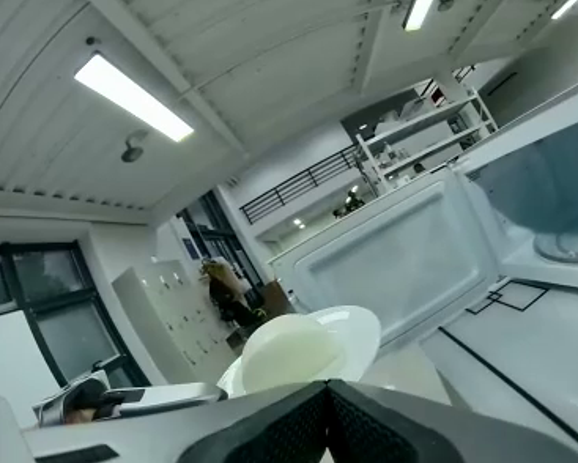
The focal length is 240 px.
How much extra distance from the camera does the point at 281,106 have compared with the point at 544,205? Roughly is fine.
2.7 m.
Who's farther from the camera here, the point at 344,74 or the point at 378,115?
The point at 378,115.
What's the distance between the point at 262,144 and the point at 544,205? Roughly is fine.
3.5 m.
distance from camera to the point at 397,202? Roughly is fine.
0.3 m.
